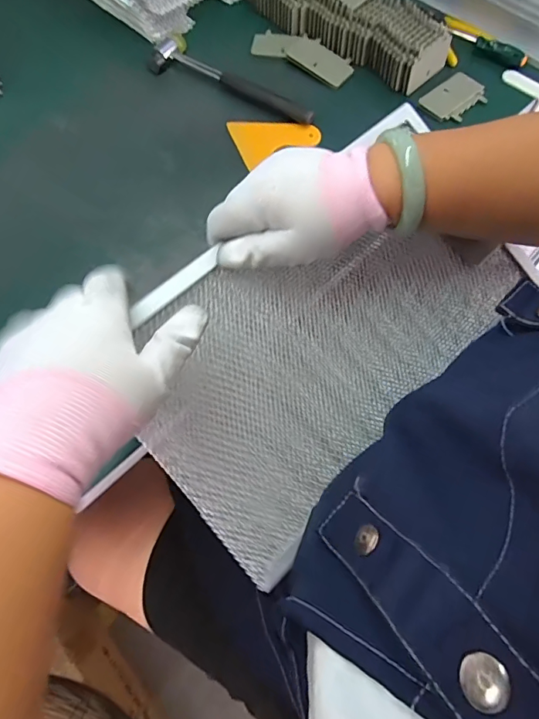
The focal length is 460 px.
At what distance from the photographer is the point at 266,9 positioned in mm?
583

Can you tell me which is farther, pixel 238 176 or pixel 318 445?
pixel 238 176

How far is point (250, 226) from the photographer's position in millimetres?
300

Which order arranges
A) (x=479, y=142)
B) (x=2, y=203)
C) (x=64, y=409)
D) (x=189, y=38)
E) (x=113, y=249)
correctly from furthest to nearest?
(x=189, y=38)
(x=2, y=203)
(x=113, y=249)
(x=479, y=142)
(x=64, y=409)

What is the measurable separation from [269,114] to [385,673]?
1.763 ft

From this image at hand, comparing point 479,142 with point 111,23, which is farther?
point 111,23

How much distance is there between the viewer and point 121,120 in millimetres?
538

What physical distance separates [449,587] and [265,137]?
491 mm

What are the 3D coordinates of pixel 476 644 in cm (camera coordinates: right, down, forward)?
(6.7, 9.0, 15.5)

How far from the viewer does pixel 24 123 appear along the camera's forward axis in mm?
550

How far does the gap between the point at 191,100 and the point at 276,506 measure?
1.594ft

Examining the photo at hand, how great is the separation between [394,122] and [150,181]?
27.8cm

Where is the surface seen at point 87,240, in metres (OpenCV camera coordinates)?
(-0.194, -0.130, 0.482)

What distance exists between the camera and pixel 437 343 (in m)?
0.366

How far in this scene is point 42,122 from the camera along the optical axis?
0.551 meters

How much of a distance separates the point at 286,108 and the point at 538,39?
338mm

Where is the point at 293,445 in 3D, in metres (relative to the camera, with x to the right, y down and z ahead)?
(0.018, 0.061, 0.346)

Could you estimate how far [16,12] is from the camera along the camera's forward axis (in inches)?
24.74

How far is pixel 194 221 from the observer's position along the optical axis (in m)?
0.480

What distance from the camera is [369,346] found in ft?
1.182

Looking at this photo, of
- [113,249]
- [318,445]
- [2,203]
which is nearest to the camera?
[318,445]

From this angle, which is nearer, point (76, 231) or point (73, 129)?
point (76, 231)

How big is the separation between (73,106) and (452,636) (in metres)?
0.651
